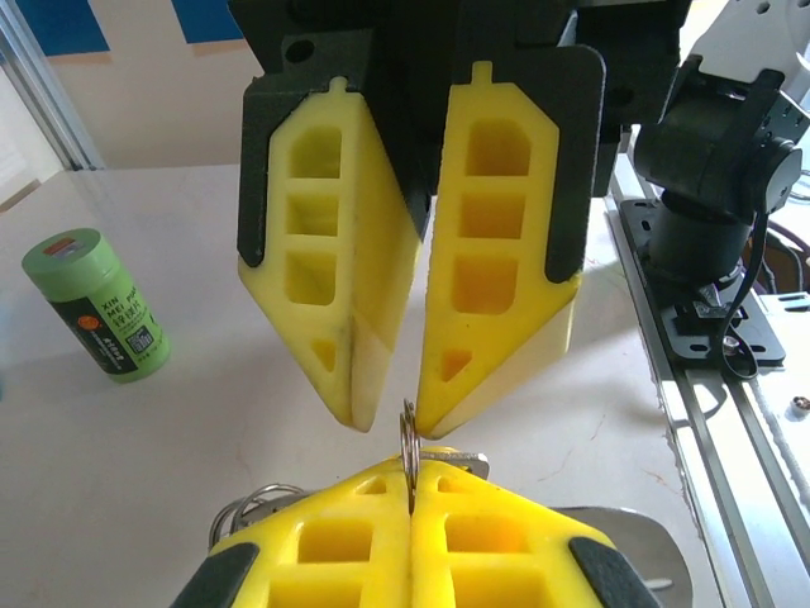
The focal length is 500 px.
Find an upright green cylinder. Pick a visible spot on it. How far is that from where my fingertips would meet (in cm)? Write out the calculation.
Where the fingertips would meet: at (414, 488), depth ≈ 9.4 cm
Upright green cylinder: at (99, 304), depth ≈ 32.6 cm
Forward = object depth - fingertip depth = 32.6 - 9.4 = 23.2 cm
Right of the fingertips ≈ -20.4 cm
Down from the fingertips ≈ -3.4 cm
Straight-line distance = √(forward² + right² + down²) = √(23.2² + (-20.4)² + (-3.4)²) = 31.1 cm
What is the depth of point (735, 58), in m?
0.285
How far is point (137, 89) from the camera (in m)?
0.683
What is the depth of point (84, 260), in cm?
31.1
